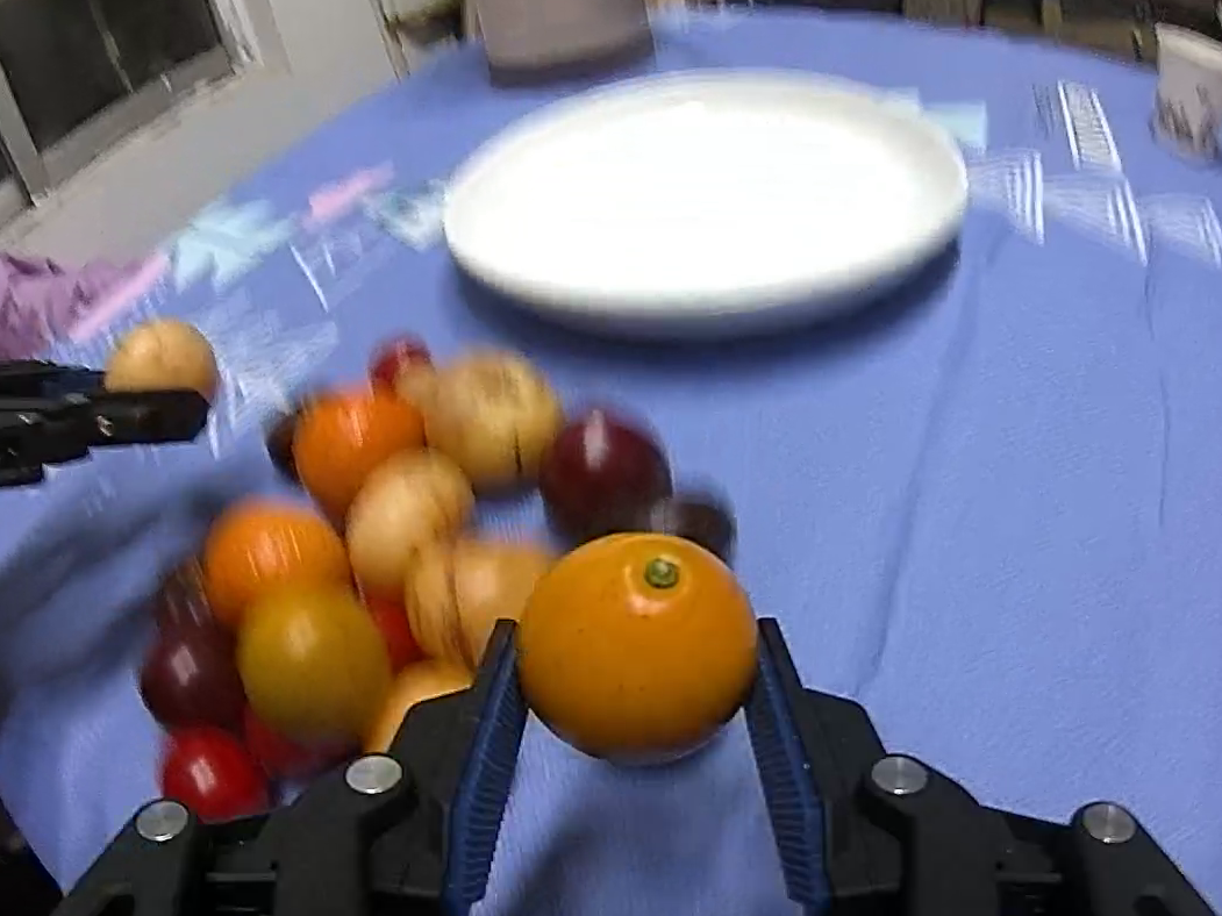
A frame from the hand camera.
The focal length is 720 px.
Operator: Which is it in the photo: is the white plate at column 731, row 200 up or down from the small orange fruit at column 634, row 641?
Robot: Up.
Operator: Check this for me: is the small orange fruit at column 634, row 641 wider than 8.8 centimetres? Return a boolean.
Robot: False
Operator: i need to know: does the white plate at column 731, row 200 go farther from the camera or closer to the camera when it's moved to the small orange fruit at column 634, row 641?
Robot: Closer.
